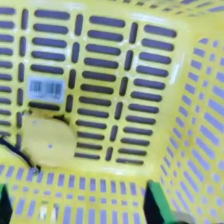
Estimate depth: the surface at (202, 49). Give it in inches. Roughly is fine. About 8 inches from the camera.
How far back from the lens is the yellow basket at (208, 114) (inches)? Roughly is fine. Around 8 inches.
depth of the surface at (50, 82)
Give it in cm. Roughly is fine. I'd say 24 centimetres.
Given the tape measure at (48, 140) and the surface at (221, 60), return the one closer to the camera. The surface at (221, 60), by the look of it.
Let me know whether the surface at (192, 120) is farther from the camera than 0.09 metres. Yep.
